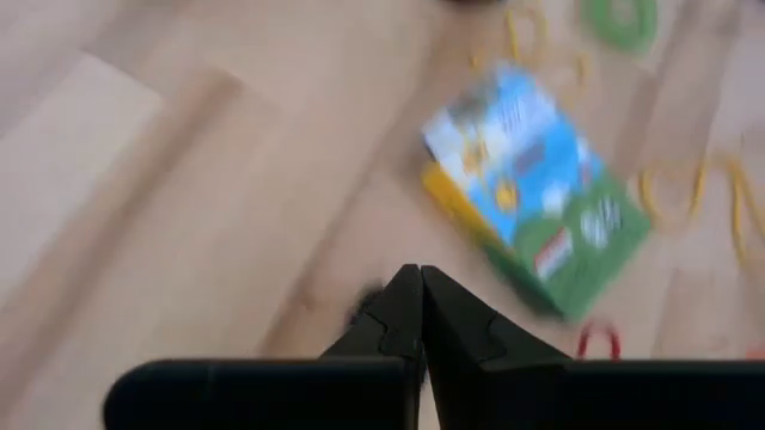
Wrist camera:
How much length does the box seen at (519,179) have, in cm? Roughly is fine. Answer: approx. 11 centimetres
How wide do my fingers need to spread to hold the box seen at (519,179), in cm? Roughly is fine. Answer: approx. 8 centimetres
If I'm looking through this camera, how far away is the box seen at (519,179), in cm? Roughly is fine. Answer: approx. 18 centimetres
